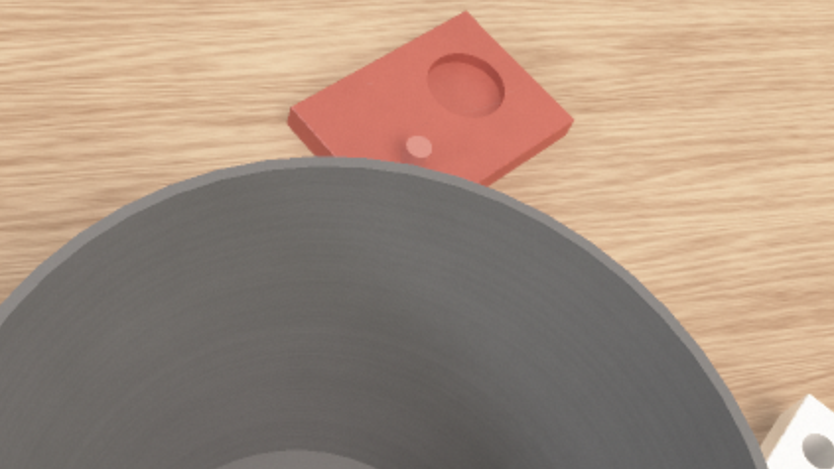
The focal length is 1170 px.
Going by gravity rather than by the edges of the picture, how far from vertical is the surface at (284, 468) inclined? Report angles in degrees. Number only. 90
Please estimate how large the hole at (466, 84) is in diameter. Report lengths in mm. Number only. 32
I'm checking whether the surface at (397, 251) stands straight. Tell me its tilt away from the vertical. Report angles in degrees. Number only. 19
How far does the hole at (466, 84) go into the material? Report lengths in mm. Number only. 6
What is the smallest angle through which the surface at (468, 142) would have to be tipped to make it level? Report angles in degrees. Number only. 0
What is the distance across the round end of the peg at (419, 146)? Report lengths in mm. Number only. 10
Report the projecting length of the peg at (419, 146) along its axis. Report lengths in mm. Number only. 9
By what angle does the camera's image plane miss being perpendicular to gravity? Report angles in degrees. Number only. 33
